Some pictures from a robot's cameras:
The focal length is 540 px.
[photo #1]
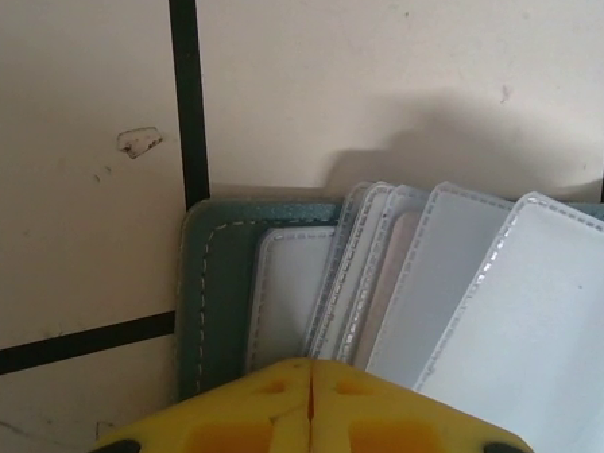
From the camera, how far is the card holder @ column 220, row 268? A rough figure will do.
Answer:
9 cm
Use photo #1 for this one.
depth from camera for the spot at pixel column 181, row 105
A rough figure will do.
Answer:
8 cm
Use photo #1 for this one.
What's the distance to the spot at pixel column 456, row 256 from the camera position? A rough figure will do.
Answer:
10 cm
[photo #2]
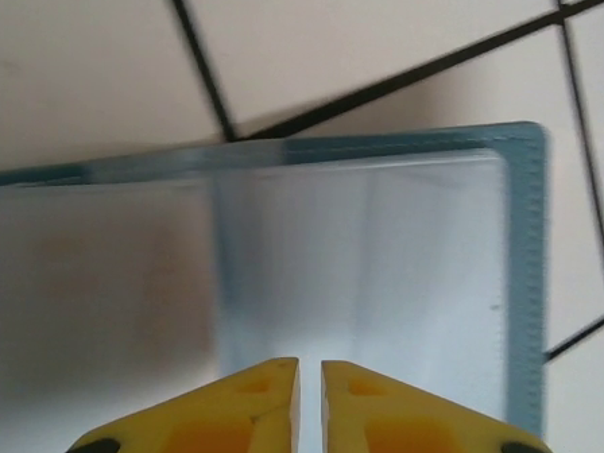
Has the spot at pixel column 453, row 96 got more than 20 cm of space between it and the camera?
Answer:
no
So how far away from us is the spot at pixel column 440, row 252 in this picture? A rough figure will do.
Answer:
11 cm
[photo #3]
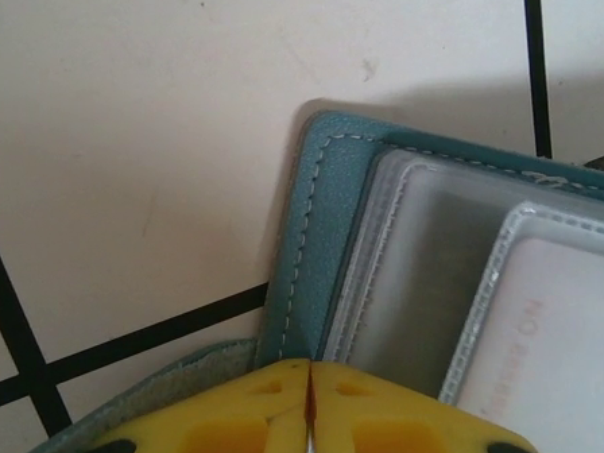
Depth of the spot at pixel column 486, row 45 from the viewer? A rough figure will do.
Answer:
9 cm
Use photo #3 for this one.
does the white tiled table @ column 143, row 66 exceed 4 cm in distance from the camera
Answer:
yes
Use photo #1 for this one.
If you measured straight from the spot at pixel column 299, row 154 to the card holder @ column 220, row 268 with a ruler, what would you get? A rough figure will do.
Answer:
2 cm
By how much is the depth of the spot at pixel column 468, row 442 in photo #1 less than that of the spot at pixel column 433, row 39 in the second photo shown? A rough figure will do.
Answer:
7 cm
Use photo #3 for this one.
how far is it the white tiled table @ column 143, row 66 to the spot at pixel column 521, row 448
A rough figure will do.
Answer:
7 cm
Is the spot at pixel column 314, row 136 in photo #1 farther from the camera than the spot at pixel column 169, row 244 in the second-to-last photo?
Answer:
no
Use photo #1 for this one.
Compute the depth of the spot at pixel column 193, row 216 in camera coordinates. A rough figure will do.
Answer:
8 cm
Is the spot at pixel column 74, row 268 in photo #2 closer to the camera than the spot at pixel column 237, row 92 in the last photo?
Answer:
no
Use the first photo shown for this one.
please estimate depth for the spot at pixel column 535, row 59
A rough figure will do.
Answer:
11 cm
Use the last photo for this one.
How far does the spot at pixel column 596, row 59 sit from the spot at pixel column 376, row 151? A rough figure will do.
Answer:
5 cm
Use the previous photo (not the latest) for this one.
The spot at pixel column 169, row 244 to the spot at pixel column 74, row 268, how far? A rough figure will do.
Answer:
2 cm
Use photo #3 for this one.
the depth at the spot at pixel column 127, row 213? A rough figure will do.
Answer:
8 cm
